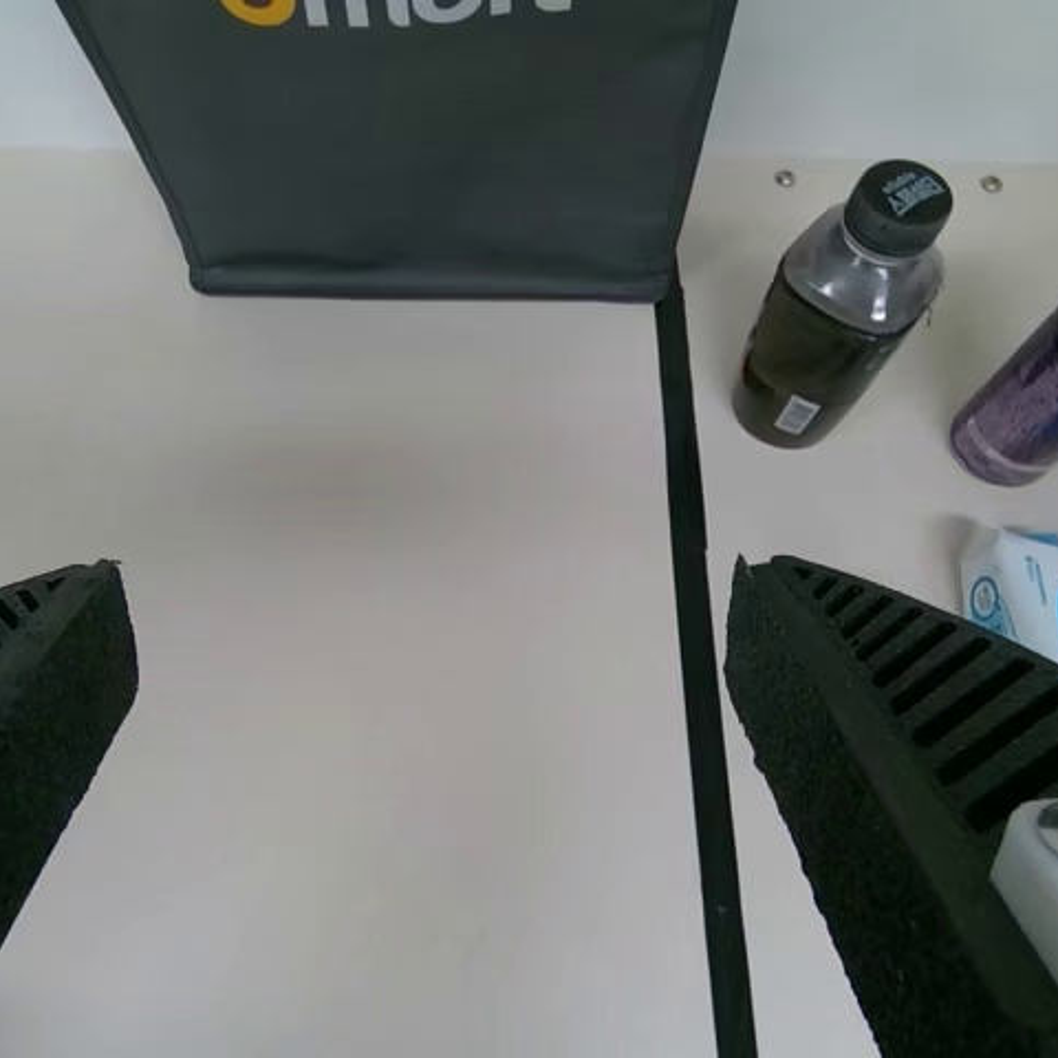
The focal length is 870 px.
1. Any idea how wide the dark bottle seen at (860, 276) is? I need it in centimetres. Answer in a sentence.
The breadth of the dark bottle seen at (860, 276) is about 6.8 centimetres.
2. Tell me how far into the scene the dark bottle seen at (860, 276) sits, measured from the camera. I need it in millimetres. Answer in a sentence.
Measured from the camera, the dark bottle seen at (860, 276) is 384 millimetres away.
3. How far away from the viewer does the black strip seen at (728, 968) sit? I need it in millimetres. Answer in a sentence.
From the lens, the black strip seen at (728, 968) is about 387 millimetres away.
